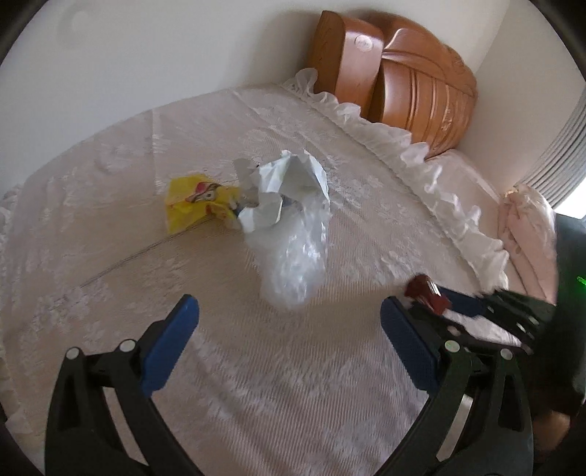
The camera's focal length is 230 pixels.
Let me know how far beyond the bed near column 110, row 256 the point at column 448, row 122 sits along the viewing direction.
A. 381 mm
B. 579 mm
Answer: B. 579 mm
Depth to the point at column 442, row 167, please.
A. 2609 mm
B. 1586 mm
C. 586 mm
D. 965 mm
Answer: D. 965 mm
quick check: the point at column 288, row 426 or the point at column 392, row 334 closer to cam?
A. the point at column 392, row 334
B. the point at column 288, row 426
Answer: A. the point at column 392, row 334
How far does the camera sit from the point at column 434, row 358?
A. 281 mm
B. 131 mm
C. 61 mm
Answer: C. 61 mm
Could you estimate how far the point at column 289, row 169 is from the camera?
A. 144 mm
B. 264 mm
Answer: A. 144 mm
